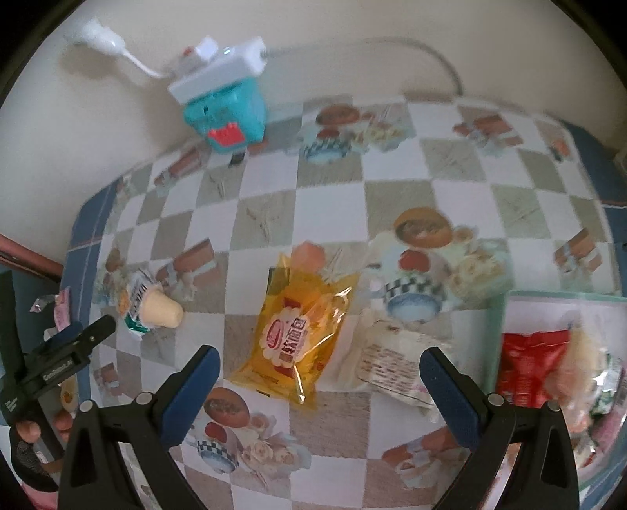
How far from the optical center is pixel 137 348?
0.749 ft

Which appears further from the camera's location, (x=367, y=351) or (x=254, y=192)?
(x=254, y=192)

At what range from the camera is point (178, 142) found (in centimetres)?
30.5

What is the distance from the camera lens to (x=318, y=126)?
9.66 inches

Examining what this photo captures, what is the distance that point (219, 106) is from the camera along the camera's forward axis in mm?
188

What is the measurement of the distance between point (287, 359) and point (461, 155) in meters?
0.253

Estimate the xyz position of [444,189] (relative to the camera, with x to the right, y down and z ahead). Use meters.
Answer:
(0.119, -0.082, 0.193)

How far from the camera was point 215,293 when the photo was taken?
0.219m

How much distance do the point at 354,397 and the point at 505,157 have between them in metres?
0.292

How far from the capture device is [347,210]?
20.9 centimetres

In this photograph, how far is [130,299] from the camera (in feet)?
0.708

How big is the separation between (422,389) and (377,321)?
0.062 m

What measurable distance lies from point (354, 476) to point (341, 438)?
0.041 m

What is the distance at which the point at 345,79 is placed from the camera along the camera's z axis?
0.746 feet

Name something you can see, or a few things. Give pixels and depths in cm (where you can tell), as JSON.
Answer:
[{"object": "white power strip", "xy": [219, 68]}, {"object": "white wrapped snack", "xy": [388, 363], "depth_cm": 15.4}, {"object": "red bag", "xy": [528, 361]}, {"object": "teal box", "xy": [227, 113], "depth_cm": 20.0}, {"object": "yellow bread packet", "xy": [299, 327], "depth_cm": 15.3}, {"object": "light green tray", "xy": [497, 317], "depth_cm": 13.9}]

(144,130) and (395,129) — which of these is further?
(144,130)

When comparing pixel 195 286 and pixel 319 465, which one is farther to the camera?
pixel 195 286

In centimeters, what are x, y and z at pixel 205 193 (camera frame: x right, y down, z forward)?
(-13.6, -10.1, 25.8)
